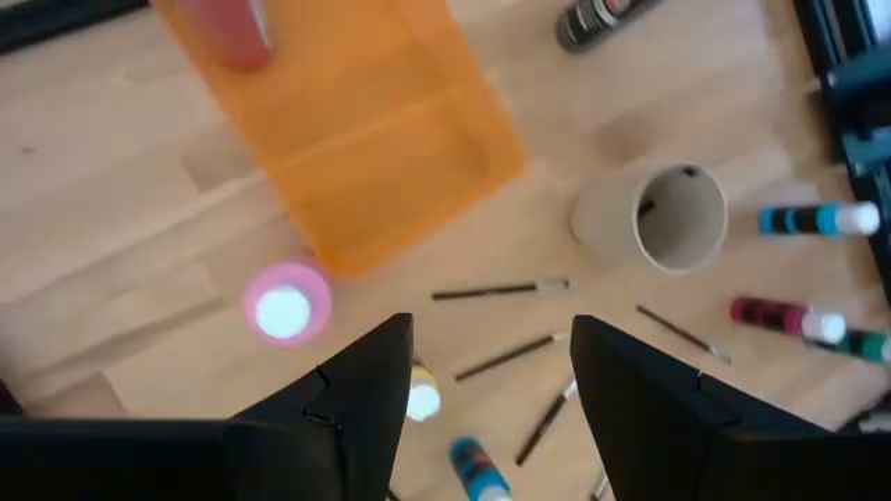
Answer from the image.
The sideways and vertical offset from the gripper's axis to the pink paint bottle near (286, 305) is 4in left and 2in down.
